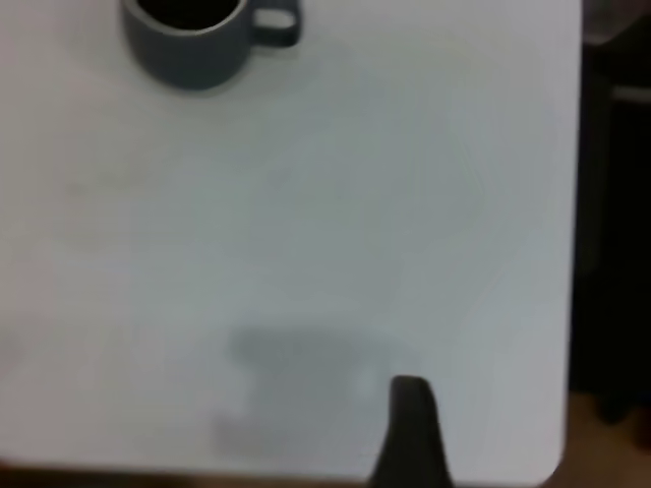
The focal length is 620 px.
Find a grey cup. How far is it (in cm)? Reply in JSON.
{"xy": [190, 58], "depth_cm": 42.8}
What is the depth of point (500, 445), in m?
0.505
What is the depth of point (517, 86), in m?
0.546
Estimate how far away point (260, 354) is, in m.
0.474
